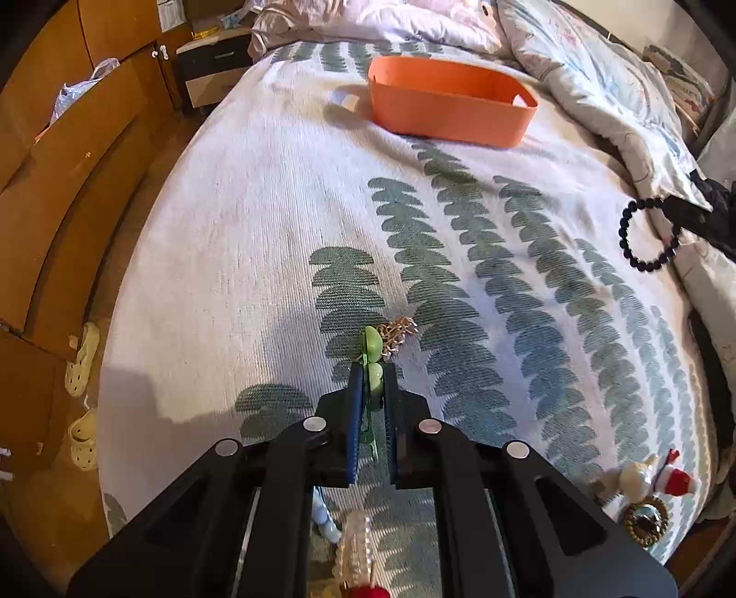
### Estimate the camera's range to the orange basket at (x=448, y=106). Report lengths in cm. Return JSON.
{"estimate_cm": 23.7}

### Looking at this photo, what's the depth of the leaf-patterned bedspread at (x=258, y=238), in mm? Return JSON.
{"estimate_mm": 201}

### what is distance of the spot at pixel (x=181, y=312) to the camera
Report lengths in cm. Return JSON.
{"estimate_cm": 17.1}

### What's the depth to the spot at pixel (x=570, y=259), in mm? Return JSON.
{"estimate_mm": 211}

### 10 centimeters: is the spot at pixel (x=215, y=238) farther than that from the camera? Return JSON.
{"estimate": true}

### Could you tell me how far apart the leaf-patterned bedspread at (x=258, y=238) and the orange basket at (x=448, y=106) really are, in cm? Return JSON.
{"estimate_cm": 22.8}

